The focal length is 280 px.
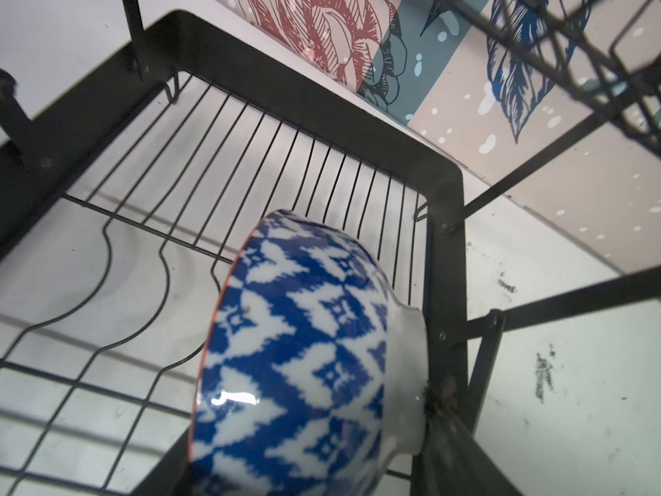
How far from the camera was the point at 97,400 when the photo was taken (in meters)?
0.157

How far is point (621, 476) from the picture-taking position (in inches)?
11.29

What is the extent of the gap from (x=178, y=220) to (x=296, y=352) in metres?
0.177

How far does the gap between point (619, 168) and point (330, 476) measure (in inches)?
20.34

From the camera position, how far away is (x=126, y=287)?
0.183 m

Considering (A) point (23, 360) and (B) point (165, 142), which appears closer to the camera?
(A) point (23, 360)

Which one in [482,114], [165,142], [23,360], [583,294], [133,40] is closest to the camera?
[583,294]

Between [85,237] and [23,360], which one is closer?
[23,360]

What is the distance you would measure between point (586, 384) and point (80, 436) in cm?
45.7

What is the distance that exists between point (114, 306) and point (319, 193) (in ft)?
0.591

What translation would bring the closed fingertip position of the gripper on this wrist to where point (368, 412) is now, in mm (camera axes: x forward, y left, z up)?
(-22, -12, 9)

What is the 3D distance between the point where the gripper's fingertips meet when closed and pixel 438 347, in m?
0.146

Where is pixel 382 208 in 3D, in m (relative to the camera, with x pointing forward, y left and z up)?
(0.294, -0.055, 0.039)

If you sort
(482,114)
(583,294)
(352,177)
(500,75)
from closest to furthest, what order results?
(583,294)
(352,177)
(500,75)
(482,114)

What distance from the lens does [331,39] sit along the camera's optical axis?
0.376 metres

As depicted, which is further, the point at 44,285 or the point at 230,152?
the point at 230,152

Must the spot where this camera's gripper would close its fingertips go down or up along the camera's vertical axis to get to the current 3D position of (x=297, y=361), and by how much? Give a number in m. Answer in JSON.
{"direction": "up", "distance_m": 0.023}

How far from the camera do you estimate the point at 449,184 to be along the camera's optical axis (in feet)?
0.908

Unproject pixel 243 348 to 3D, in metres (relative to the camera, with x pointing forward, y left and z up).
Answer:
(0.068, 0.021, -0.023)

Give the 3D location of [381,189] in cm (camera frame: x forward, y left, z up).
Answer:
(30.3, -5.5, 5.9)

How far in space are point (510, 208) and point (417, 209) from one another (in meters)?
0.185

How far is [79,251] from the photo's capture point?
0.183m

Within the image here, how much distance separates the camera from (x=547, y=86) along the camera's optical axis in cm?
34.0

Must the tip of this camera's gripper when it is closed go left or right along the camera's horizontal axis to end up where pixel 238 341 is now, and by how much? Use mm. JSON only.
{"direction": "left", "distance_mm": 20}

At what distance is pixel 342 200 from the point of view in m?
0.278

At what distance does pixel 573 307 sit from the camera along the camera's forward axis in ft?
0.445

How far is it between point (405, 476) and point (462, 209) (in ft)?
0.677
